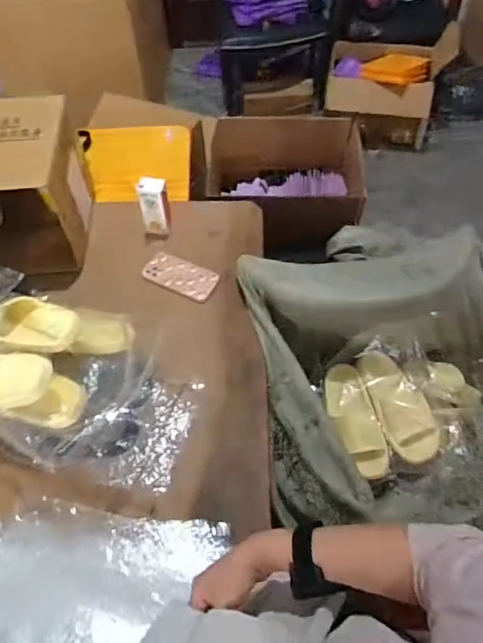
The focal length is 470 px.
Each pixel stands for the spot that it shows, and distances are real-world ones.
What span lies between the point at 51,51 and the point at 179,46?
882 mm

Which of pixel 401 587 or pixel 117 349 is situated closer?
pixel 401 587

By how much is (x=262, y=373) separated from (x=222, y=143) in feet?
3.034

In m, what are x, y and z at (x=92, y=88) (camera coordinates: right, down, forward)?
(-0.612, -0.960, 1.931)

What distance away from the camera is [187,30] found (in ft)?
7.952

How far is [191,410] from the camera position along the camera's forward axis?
842 millimetres

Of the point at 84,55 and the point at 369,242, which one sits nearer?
the point at 369,242

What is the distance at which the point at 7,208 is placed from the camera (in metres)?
1.015

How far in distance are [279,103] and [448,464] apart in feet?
5.831

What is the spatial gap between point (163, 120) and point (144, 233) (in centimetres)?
82.4

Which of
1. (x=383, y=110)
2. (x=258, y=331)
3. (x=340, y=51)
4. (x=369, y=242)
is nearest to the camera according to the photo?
(x=258, y=331)

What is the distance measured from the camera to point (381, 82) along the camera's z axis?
5.664 ft

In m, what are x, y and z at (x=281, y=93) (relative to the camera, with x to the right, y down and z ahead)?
(0.177, -1.015, 2.086)

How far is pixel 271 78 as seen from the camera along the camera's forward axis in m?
2.050

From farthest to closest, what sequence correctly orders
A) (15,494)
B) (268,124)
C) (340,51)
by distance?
(340,51) → (268,124) → (15,494)

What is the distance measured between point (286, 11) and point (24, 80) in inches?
43.01

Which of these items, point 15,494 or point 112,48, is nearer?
point 15,494

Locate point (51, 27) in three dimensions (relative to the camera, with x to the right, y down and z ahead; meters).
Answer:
(-0.723, -1.123, 1.790)

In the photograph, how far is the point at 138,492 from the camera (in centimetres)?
76.1

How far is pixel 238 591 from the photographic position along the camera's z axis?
1.656 feet

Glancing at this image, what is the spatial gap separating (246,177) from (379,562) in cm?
131.3

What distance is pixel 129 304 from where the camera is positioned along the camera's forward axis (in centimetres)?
112.6

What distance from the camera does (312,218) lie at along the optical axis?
1.365m
